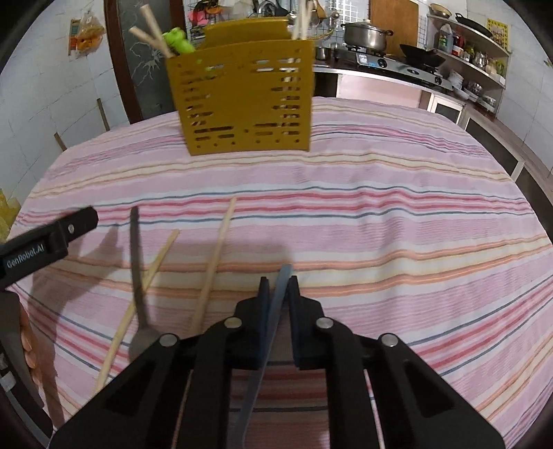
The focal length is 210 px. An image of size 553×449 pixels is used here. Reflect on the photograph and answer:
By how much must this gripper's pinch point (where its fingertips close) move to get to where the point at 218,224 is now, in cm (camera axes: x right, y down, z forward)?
(-4.8, -3.8, 3.5)

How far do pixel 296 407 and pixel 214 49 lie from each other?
0.932ft

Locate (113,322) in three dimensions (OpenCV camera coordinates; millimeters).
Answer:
(-121, 71, 110)

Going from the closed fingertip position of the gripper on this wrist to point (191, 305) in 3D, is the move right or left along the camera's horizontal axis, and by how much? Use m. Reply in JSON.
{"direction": "left", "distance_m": 0.056}

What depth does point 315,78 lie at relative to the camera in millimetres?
868

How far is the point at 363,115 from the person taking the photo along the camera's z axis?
0.29 m

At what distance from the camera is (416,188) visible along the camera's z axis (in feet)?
0.60

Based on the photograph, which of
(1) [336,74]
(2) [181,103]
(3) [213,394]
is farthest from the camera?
(1) [336,74]

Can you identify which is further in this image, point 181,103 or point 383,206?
point 181,103

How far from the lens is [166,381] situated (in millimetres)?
44

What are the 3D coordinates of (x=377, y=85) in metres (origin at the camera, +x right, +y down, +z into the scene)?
(0.506, -0.712, 0.813)

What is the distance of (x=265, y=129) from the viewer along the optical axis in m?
0.22

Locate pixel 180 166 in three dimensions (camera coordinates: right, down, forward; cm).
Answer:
(-11.3, -7.1, 22.3)

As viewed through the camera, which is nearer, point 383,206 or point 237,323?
point 237,323

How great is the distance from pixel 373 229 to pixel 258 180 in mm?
111

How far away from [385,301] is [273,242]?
87 millimetres

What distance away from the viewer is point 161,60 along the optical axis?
98.2 centimetres

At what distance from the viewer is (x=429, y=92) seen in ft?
2.54

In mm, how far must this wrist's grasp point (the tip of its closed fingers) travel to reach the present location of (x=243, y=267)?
28

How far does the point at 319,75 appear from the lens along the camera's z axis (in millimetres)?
831

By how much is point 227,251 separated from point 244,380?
8.8cm

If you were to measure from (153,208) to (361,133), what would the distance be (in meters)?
0.27

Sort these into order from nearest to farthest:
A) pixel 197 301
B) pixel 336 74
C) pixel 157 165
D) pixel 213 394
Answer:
1. pixel 213 394
2. pixel 197 301
3. pixel 157 165
4. pixel 336 74

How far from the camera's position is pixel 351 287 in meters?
0.13

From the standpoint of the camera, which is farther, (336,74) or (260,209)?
(336,74)

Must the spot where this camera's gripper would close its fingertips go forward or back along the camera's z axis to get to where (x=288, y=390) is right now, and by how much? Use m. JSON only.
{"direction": "back", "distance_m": 0.039}

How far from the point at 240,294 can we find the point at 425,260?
13.8 centimetres
